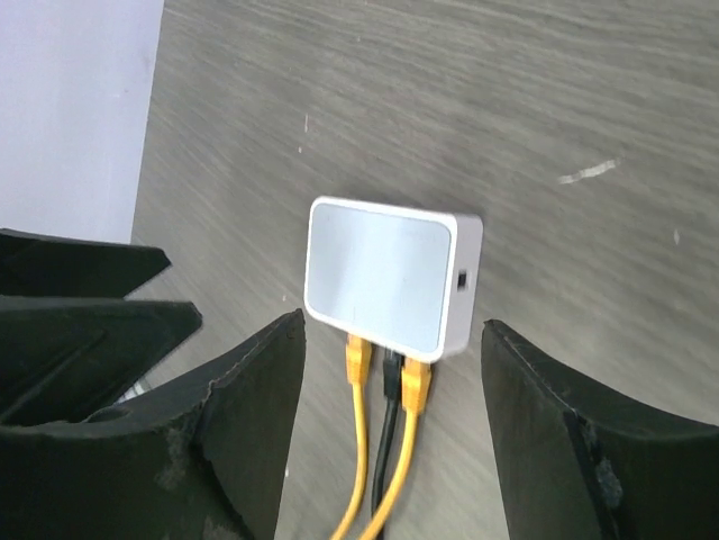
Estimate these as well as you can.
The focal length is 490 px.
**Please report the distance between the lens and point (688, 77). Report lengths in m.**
0.162m from the camera.

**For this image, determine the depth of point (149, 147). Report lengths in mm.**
Depth: 492mm.

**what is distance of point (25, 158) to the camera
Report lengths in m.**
Roughly 0.505m from the viewpoint.

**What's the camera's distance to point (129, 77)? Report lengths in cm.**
Looks like 51.4cm.

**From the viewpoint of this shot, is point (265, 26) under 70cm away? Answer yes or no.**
yes

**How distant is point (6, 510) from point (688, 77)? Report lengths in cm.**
Close to 20.9cm.

